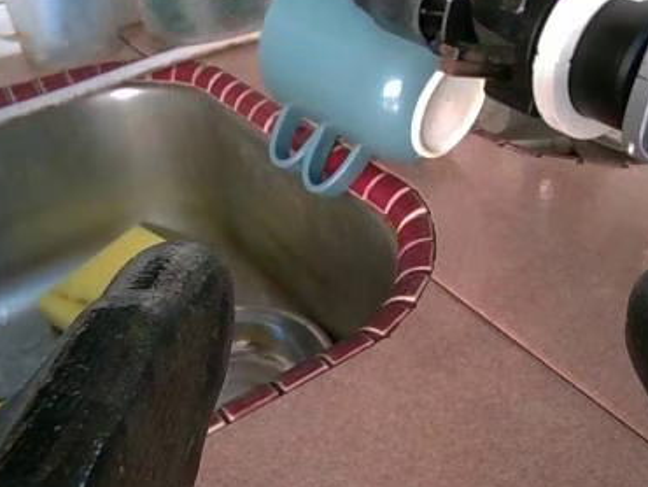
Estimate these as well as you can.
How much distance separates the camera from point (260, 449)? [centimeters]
22.0cm
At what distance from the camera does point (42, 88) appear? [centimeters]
48.2cm
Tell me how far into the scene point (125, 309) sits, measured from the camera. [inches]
3.1in
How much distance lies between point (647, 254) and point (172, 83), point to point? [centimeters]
33.9cm
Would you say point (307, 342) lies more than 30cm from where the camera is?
Yes
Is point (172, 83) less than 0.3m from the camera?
No
